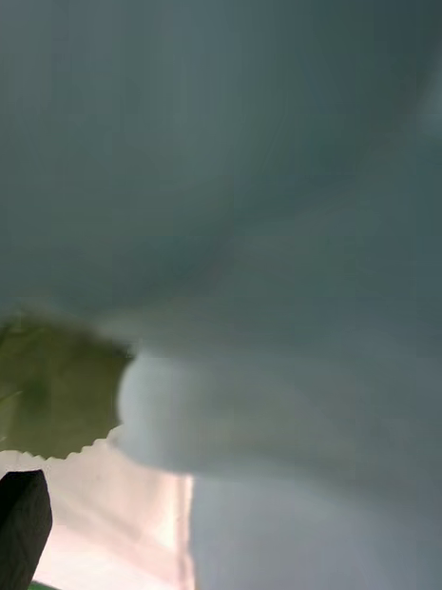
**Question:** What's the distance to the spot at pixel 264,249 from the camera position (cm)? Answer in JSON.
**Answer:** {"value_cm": 10.0}

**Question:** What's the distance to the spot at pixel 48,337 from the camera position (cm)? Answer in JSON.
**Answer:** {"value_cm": 11.4}

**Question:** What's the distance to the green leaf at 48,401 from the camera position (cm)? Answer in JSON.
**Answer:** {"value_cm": 12.4}

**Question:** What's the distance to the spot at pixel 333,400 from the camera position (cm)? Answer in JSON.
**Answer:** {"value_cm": 12.1}

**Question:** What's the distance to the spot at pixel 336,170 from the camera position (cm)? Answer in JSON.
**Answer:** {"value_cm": 9.1}

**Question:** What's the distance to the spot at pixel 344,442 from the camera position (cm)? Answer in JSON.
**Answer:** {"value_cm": 12.8}

